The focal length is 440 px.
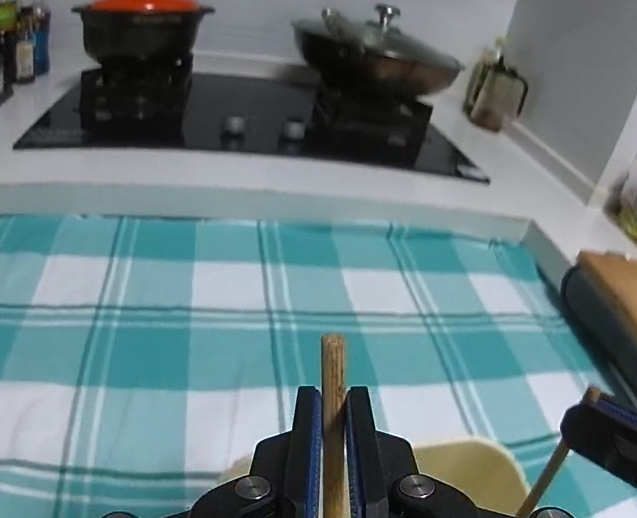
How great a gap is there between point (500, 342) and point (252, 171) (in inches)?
14.65

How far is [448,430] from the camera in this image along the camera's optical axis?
1.186ft

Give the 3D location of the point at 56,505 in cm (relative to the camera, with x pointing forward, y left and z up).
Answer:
(23.6, 18.8, -17.1)

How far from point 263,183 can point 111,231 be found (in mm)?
198

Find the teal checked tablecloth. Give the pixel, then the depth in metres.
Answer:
(82, 358), 0.344 metres

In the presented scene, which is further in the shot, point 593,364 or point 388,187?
point 388,187

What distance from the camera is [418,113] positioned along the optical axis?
770 millimetres

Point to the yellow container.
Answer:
(468, 479)

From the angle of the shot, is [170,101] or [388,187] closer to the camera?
[388,187]

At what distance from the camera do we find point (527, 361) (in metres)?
0.452

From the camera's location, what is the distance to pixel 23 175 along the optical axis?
1.514 ft

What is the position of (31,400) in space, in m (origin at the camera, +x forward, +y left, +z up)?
(0.297, 0.241, -0.113)

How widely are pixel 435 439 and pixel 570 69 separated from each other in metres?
0.854

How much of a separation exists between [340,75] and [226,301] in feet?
1.480

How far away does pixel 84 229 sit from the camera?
481mm

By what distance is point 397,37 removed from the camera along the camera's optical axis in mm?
704

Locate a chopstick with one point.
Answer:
(332, 501)

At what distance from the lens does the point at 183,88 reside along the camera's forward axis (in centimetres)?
70.3

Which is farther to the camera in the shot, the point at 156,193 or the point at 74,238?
the point at 156,193

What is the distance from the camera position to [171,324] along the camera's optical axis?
1.308 ft
